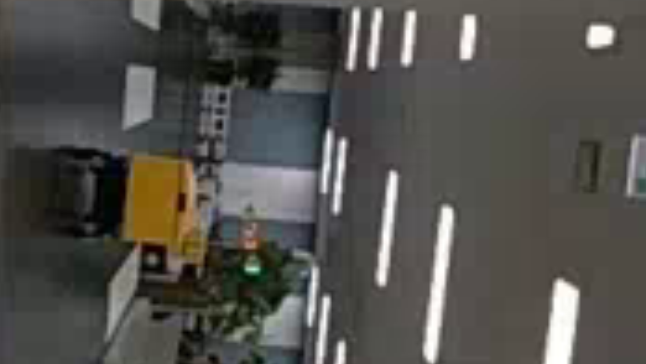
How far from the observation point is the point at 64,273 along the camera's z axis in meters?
4.856

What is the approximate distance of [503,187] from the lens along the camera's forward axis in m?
5.591

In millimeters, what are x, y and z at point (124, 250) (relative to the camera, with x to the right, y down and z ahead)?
(-1861, 650, 7379)

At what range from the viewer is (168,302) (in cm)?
876.3

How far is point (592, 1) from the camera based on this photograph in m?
2.379

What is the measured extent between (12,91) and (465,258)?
3.842 metres

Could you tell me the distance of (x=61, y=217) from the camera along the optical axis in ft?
15.163

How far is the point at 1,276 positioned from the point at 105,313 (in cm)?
326.7

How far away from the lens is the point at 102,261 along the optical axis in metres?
6.256

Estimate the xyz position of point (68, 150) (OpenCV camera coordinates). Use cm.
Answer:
(-151.0, -18.4, 461.1)

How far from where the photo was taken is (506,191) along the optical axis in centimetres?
552.7

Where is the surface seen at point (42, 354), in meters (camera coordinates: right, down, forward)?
(-1.591, 0.993, 4.412)

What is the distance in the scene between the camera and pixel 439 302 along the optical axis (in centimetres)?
675.6

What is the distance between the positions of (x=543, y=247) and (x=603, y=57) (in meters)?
1.113

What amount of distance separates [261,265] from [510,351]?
495.7 centimetres

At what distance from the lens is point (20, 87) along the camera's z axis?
345.5 centimetres
